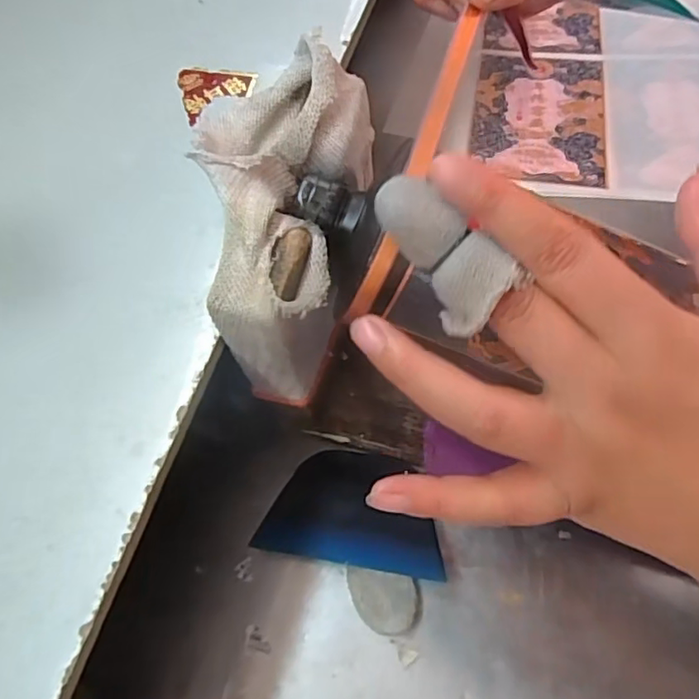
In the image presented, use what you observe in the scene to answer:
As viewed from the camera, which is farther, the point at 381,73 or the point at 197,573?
the point at 381,73

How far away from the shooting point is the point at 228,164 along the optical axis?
8.30 inches

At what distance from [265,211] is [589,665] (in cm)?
24.4

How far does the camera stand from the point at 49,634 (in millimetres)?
184

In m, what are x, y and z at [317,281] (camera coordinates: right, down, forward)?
(-0.012, -0.026, 0.213)

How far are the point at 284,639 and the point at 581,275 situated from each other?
217 mm

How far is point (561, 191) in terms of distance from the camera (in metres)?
0.381

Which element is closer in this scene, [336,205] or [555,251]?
[555,251]

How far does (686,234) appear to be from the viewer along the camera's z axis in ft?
0.658

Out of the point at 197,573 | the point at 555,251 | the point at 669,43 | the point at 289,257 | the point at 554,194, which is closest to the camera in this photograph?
the point at 555,251

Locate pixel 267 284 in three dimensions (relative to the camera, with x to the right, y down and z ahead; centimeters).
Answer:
(-2.8, -2.4, 20.1)

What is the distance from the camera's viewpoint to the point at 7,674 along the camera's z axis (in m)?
0.181

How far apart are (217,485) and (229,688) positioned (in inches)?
3.57

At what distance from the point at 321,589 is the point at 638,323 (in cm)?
19.8

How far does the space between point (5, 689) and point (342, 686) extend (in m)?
0.147

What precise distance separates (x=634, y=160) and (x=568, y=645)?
304 millimetres

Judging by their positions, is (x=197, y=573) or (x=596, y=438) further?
(x=197, y=573)

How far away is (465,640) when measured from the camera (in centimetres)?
28.1

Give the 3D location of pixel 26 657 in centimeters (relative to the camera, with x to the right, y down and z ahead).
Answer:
(-9.4, 8.8, 18.2)

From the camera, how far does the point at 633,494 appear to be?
19.3 cm

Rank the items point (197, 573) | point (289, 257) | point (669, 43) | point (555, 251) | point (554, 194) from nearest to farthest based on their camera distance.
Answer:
point (555, 251)
point (289, 257)
point (197, 573)
point (554, 194)
point (669, 43)

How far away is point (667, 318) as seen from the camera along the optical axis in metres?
0.177

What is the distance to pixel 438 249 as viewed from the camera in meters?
0.183
